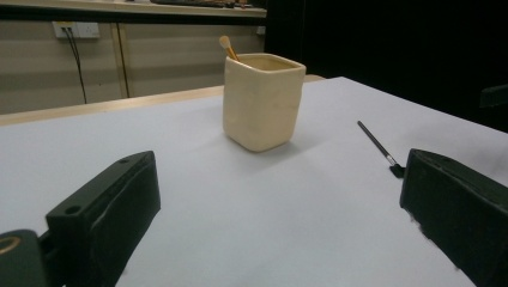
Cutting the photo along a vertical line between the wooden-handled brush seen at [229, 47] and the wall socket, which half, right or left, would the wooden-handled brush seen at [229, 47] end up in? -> right
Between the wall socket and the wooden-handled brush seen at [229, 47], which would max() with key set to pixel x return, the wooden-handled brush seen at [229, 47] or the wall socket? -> the wooden-handled brush
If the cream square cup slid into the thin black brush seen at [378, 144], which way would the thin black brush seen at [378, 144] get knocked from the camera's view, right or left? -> right
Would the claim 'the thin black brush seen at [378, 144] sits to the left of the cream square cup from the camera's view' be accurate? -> no
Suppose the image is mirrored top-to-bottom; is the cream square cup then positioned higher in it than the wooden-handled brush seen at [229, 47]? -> yes
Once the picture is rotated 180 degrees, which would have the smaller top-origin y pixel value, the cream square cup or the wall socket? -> the cream square cup
